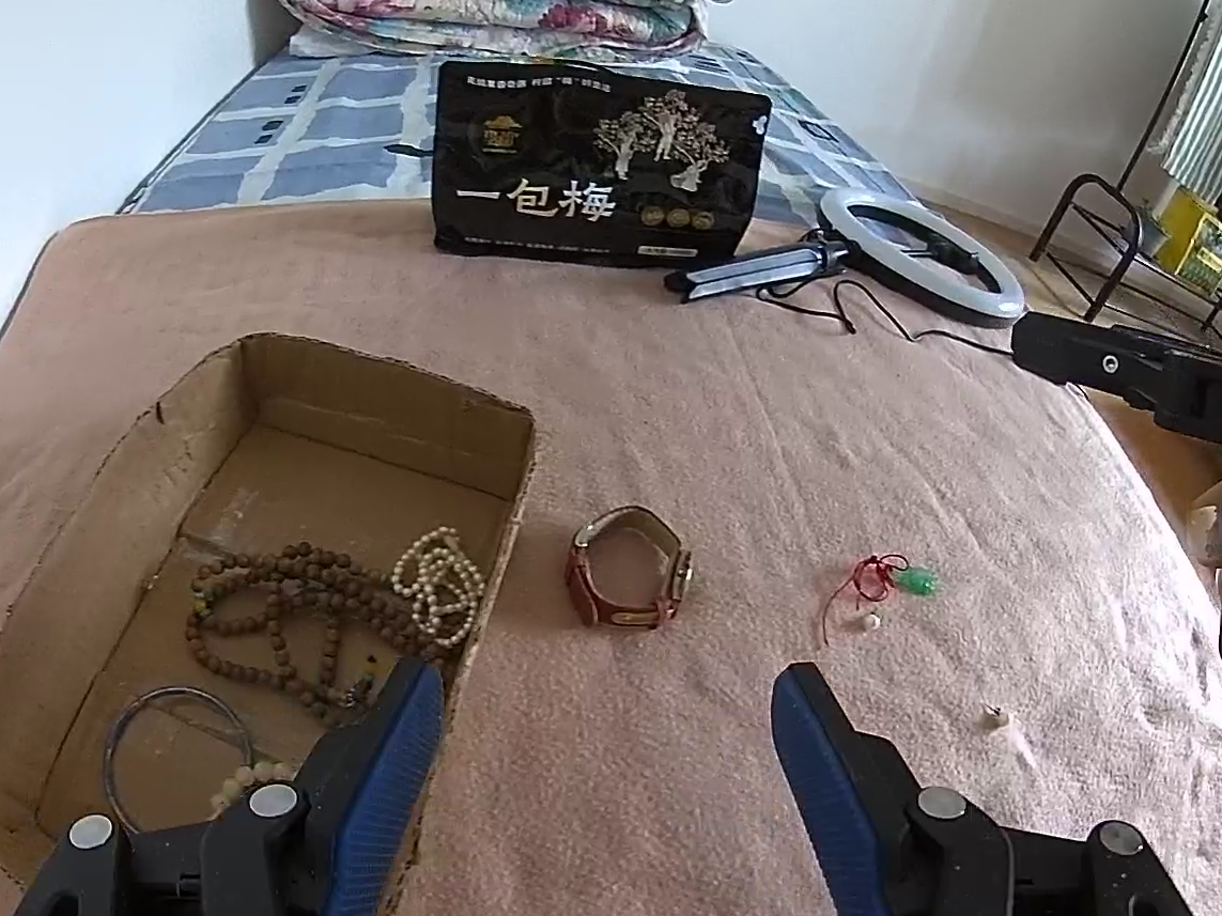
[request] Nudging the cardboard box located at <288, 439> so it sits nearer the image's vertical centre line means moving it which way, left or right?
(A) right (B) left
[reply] A
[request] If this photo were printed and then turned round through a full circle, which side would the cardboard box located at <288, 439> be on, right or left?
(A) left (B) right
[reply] A
